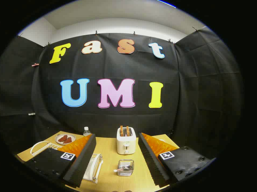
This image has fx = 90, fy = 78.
- Guess how far the wooden table at <108, 149> is from the lens. (in m) Reply in plain English.
- The camera sees the wooden table at <108, 149> at a depth of 0.519 m.
- In this picture, how far from the camera is the white toaster at <126, 140>? (in m) Reply in plain English.
- The photo places the white toaster at <126, 140> at a depth of 0.450 m.
- depth of the surface at <134, 157>
(in m) Reply in plain English.
- The distance between the lens and the surface at <134, 157> is 0.437 m.
- how far away is the surface at <180, 97> from the camera in this shot
(in m) Reply in plain English.
- The surface at <180, 97> has a depth from the camera of 0.938 m.
